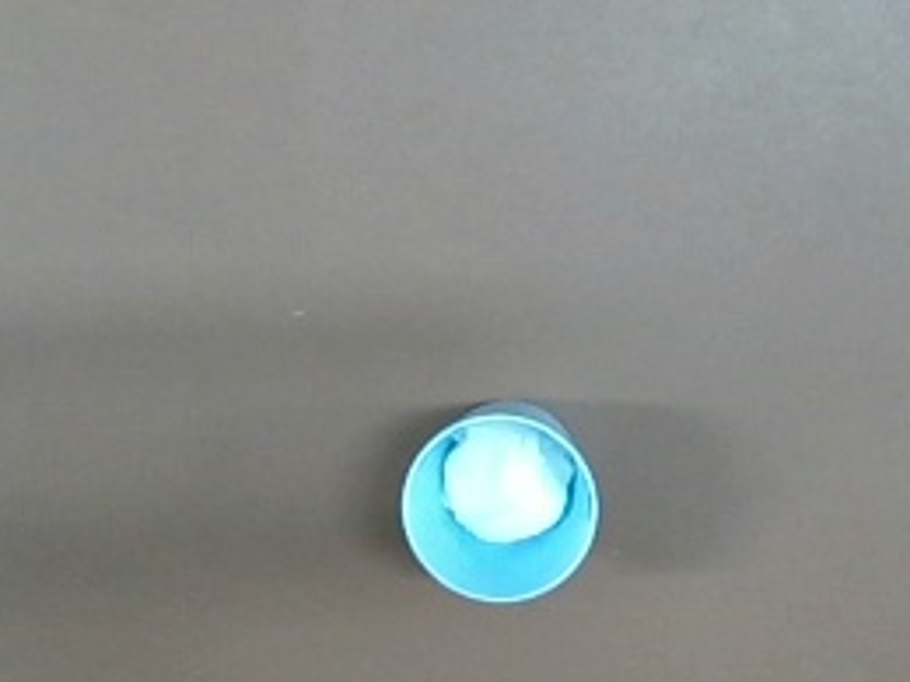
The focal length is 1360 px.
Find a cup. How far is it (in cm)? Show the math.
Location: (498, 571)
Endpoints: (411, 550), (586, 463)
Size in the image = √((586 - 411)² + (550 - 463)²) = 195 px
Physical size ≈ 8.3 cm
Depth = focal length · physical size / size in the image = 1360 · 8.3 / 195 = 57.9 cm
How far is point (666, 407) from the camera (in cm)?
60.4
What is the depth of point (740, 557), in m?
0.617
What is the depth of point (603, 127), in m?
0.579
